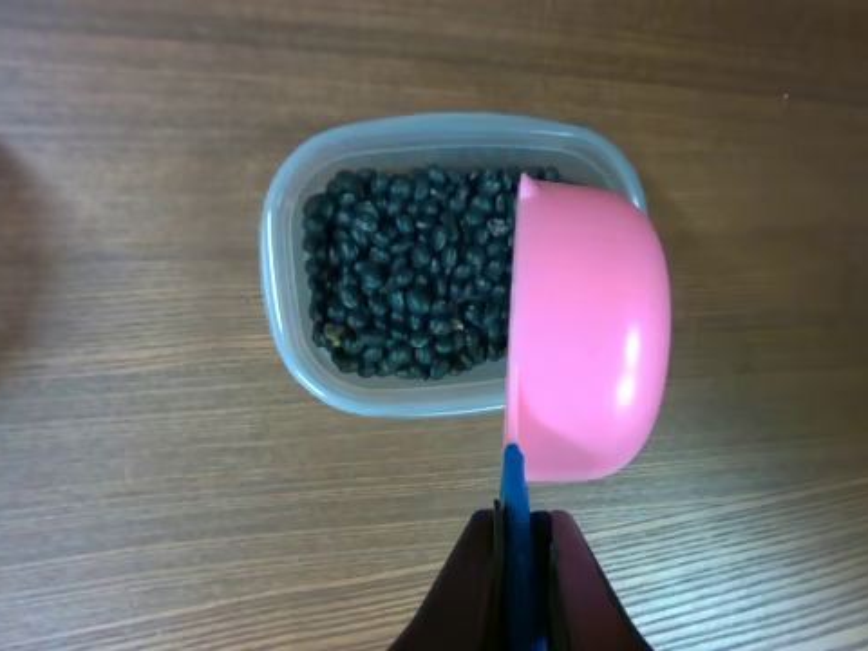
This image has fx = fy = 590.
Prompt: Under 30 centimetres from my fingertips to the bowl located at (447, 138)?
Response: yes

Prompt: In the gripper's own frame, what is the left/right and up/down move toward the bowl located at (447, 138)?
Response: 3.2 centimetres to the left, then 4.1 centimetres up

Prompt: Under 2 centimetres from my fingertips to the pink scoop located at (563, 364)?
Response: no

